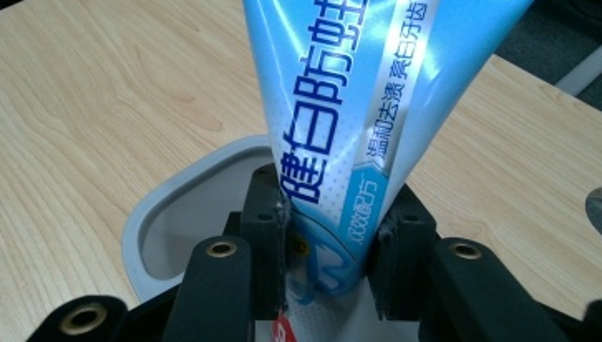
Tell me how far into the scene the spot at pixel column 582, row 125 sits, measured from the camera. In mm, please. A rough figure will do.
296 millimeters

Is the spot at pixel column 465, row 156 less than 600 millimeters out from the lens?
Yes

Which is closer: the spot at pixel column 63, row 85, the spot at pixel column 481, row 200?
The spot at pixel column 481, row 200

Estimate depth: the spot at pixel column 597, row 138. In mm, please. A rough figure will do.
289 millimeters

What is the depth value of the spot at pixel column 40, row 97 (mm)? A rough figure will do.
307 millimeters

